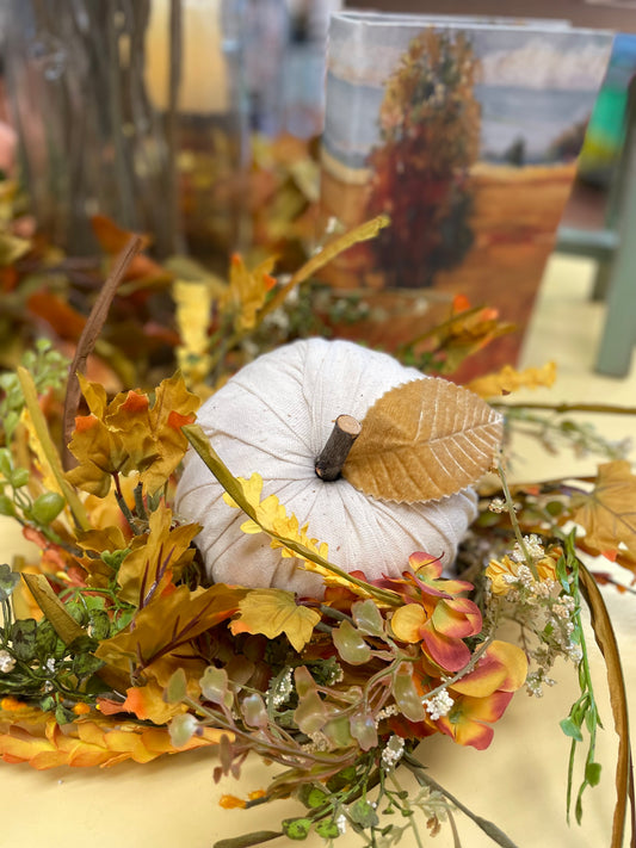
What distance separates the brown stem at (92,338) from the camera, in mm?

496 mm.

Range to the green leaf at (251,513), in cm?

45.1 cm.

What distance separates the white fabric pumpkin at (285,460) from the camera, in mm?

489 mm.

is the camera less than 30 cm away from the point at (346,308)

No.

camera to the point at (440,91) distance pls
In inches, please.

24.4 in.

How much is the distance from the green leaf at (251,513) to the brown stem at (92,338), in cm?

11.2 cm.

